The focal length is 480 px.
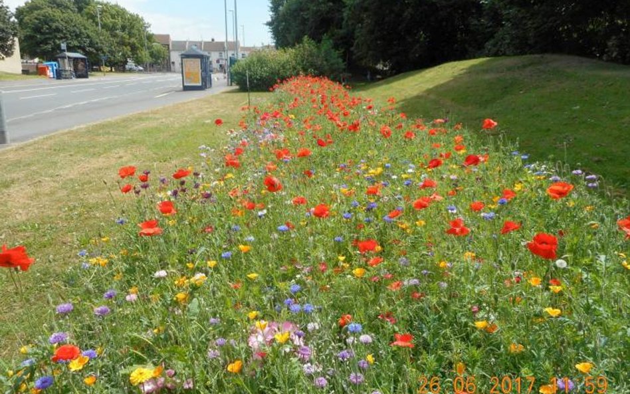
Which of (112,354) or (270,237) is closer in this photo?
(112,354)

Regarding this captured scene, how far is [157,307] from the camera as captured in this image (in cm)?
240

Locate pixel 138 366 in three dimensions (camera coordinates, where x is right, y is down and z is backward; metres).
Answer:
(-0.70, 0.67, -1.93)

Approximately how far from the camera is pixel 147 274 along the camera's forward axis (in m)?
3.15

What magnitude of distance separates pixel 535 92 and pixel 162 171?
891 centimetres

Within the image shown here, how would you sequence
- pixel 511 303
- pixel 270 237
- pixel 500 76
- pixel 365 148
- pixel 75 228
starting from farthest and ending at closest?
pixel 500 76 → pixel 365 148 → pixel 75 228 → pixel 270 237 → pixel 511 303

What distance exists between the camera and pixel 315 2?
36.5 meters

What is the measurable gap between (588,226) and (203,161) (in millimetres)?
5732

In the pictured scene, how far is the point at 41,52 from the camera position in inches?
2648

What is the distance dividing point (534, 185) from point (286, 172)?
225cm

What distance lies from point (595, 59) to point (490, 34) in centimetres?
1112

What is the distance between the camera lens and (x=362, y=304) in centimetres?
245

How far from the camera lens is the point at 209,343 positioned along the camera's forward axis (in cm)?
212

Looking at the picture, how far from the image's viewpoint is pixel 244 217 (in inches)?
146

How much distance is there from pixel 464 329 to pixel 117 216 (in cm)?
371

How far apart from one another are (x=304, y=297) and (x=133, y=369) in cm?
83

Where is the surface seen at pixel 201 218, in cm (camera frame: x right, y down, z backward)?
(-92, 18, -394)

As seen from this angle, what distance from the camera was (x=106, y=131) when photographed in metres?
11.9

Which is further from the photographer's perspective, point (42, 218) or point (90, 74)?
point (90, 74)

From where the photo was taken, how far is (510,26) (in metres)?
21.0

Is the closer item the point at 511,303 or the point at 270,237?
the point at 511,303

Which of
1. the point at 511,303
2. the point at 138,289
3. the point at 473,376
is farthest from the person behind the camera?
the point at 138,289

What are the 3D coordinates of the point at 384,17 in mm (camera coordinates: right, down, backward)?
(4090, -10566, -28547)
